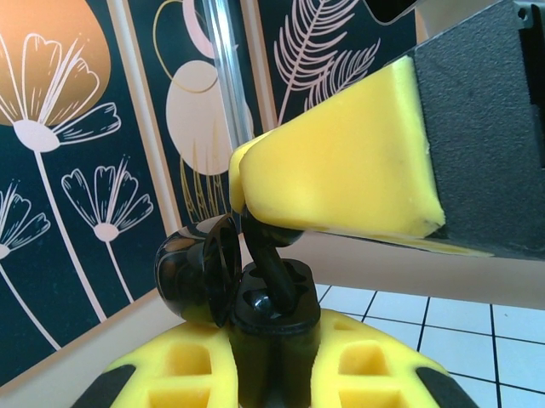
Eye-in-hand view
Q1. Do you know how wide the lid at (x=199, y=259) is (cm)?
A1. 2cm

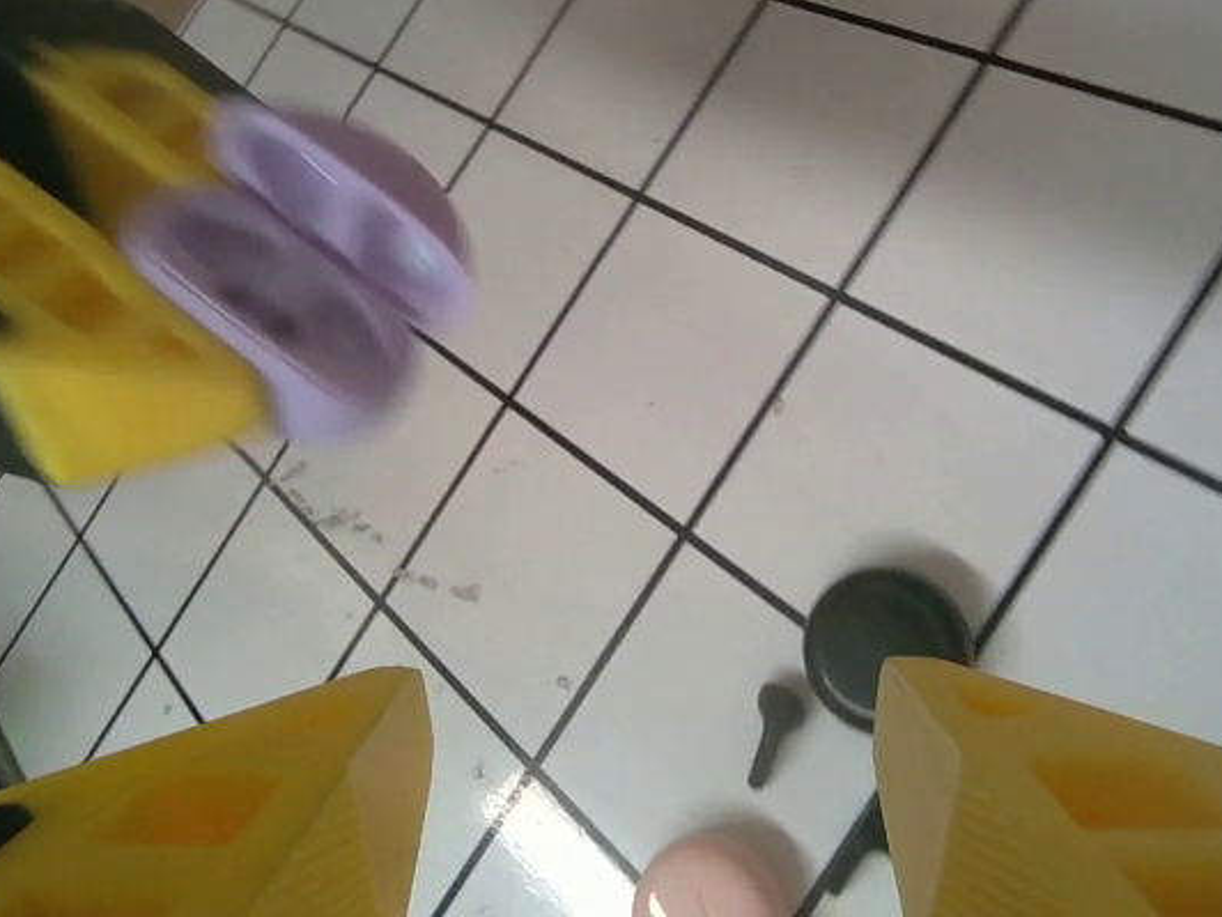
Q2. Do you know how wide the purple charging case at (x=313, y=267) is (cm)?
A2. 5cm

